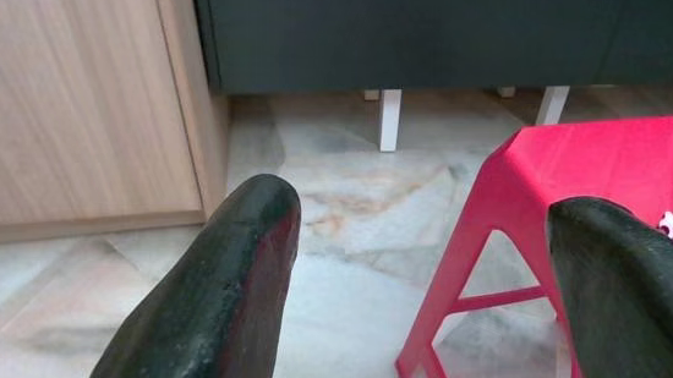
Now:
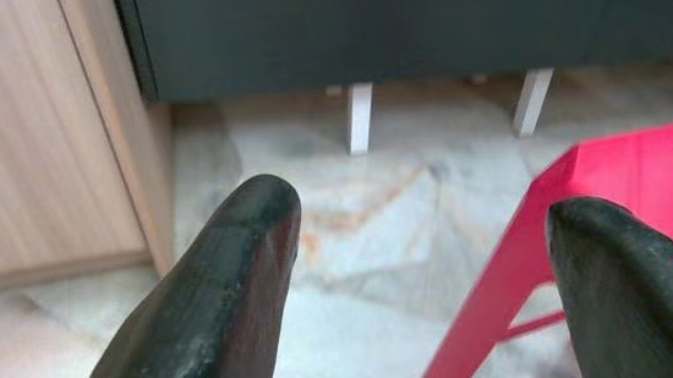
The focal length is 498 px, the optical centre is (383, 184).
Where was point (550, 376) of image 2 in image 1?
[532, 348]
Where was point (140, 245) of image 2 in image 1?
[197, 208]
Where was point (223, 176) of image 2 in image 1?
[269, 162]
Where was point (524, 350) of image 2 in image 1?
[511, 325]
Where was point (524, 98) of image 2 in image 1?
[542, 111]
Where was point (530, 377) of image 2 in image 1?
[513, 346]
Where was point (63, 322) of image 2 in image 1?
[132, 264]
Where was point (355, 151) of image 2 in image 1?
[384, 148]
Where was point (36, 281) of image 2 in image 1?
[114, 231]
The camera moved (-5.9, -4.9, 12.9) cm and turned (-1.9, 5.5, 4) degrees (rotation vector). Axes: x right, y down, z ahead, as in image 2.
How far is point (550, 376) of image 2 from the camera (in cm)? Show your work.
In image 1: (532, 348)
Lens distortion: small
Without the rotation = (532, 348) rotated by (1.9, -5.5, -4) degrees = (490, 317)
Parallax in x = 490 - 550 = -60 px
Pixels from centre = 490 - 383 = 107 px
Depth = (focal length * move right - pixels from centre * move ahead) / parallax = (498 * (-5.9) - 107 * 12.9) / (-60) = (-2938.2 - 1380.3) / (-60) = -4318.5 / (-60) = 72.0 cm
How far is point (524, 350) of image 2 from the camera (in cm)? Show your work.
In image 1: (511, 325)
Lens distortion: small
Without the rotation = (511, 325) rotated by (1.9, -5.5, -4) degrees = (469, 297)
Parallax in x = 469 - 524 = -55 px
Pixels from centre = 469 - 383 = 86 px
Depth = (focal length * move right - pixels from centre * move ahead) / parallax = (498 * (-5.9) - 86 * 12.9) / (-55) = (-2938.2 - 1109.4) / (-55) = -4047.6 / (-55) = 73.6 cm
